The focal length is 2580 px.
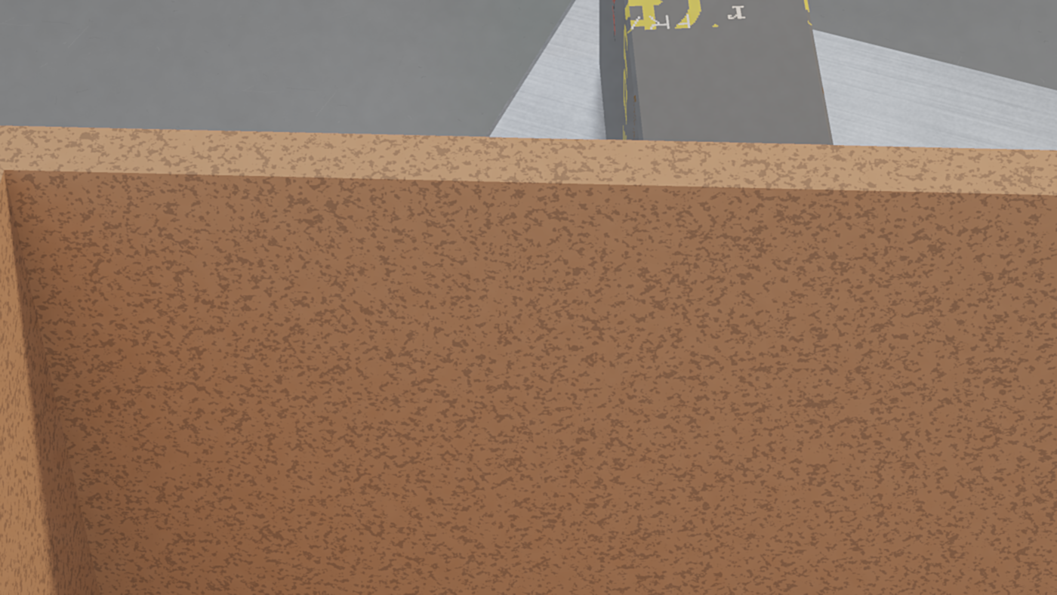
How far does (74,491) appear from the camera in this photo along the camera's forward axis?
43.3 cm

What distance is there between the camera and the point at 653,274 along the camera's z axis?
15.35 inches

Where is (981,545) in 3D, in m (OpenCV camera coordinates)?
(0.076, 0.042, 0.432)

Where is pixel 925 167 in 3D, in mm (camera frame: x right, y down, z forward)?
(58, -19, 378)

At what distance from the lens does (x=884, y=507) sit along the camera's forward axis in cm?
42.6

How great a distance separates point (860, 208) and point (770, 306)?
2.5 cm

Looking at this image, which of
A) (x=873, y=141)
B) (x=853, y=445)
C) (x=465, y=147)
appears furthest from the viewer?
(x=873, y=141)

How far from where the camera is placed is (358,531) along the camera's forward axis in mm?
438

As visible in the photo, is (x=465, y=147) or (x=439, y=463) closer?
(x=465, y=147)

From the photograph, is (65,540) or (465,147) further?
(65,540)

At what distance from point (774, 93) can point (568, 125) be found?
5.35 inches

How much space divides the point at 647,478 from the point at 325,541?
0.058m

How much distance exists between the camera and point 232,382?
1.354 feet

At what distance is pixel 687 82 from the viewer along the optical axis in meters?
0.511

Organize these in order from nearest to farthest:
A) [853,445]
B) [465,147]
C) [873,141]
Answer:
1. [465,147]
2. [853,445]
3. [873,141]

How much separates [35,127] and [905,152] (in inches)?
5.12

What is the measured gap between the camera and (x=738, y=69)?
1.684 feet

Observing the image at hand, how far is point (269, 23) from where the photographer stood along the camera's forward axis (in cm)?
186.9

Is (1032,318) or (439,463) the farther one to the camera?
(439,463)

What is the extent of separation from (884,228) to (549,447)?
0.072 m

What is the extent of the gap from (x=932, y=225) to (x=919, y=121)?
0.262m

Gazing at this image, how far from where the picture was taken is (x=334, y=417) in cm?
41.8

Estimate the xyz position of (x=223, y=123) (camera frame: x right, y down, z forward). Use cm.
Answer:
(-21.3, -12.1, 179.5)
